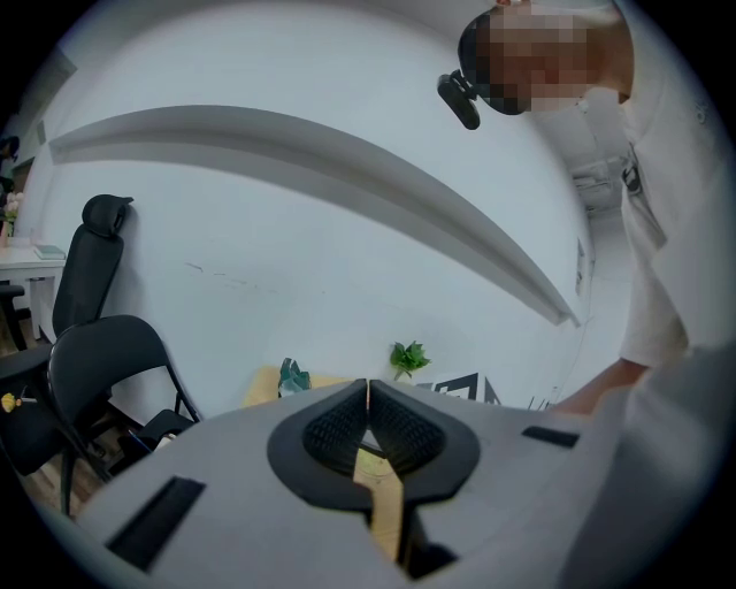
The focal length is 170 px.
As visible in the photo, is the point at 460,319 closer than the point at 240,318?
No

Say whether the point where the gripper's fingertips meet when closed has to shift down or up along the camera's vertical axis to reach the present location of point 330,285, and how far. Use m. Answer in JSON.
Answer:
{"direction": "up", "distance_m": 0.081}

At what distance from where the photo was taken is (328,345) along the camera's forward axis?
0.602 metres

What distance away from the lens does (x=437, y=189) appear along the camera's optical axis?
1.741ft

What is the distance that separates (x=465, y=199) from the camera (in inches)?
20.77

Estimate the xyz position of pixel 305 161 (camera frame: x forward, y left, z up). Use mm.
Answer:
(514, 225, 475)

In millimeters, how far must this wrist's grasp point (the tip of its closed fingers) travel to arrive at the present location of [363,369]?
597

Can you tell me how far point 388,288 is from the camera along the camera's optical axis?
647mm

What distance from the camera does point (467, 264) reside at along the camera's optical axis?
0.756m

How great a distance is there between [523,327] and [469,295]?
695 millimetres

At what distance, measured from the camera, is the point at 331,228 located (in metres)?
0.567

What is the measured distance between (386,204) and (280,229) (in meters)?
0.397

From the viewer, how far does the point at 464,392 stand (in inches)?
5.36

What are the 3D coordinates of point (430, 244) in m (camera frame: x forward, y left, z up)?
(0.685, -0.260, 0.206)

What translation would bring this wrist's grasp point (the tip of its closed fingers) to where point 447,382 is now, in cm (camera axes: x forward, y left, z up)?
(5.2, -7.6, -4.0)

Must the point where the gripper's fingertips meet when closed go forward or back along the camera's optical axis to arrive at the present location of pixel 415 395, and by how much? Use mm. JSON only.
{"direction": "back", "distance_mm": 28}

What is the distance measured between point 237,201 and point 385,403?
2.295 feet

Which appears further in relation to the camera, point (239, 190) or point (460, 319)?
point (460, 319)

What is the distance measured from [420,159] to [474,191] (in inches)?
9.81

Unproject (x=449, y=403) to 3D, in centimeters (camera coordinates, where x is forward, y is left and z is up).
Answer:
(7.0, -3.8, -5.2)

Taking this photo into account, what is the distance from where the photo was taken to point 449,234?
0.709 meters

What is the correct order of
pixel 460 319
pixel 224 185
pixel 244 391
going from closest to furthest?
pixel 224 185, pixel 244 391, pixel 460 319

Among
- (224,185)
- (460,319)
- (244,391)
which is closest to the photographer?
(224,185)

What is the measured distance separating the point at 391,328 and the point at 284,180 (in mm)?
673

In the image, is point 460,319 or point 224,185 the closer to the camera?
point 224,185

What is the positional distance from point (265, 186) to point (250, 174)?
3.22 inches

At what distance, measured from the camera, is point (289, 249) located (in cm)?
53.4
